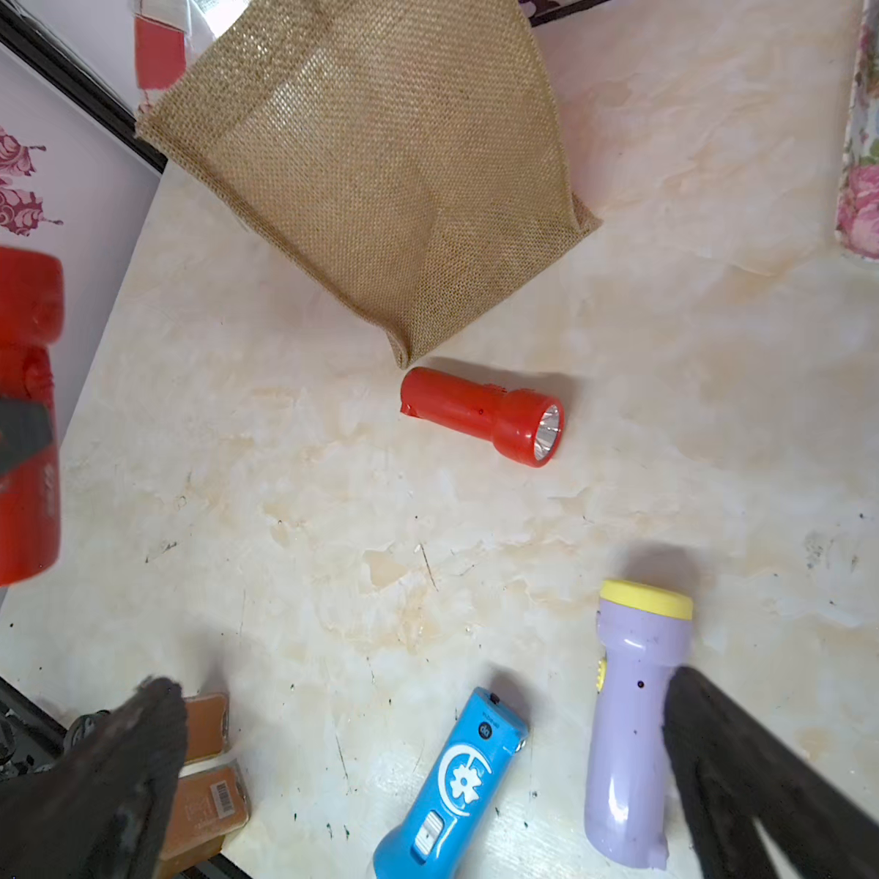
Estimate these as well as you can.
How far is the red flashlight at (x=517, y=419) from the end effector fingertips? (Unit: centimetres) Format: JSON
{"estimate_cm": 23.6}
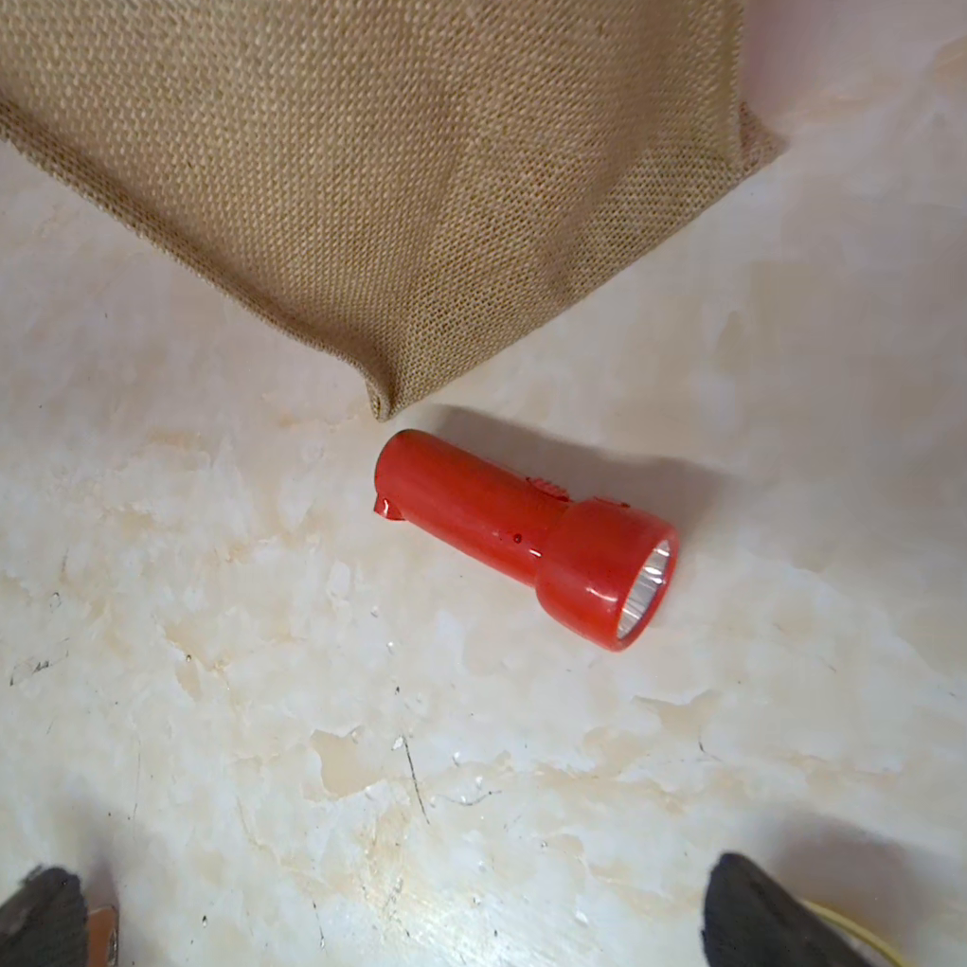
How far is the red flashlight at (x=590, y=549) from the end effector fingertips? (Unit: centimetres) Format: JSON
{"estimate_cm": 14.0}
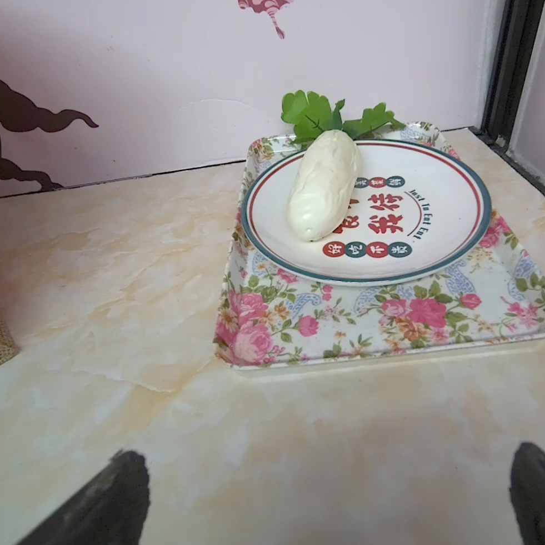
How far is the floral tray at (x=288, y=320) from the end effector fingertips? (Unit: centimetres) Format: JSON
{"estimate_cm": 16.3}
